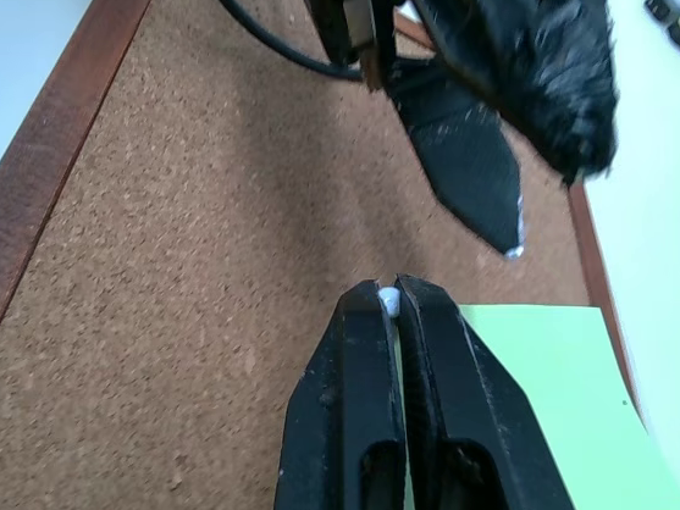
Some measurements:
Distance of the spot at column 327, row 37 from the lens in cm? 13.7 centimeters
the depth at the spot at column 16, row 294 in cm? 13.0 centimeters
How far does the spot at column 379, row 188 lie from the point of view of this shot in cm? 21.9 centimeters
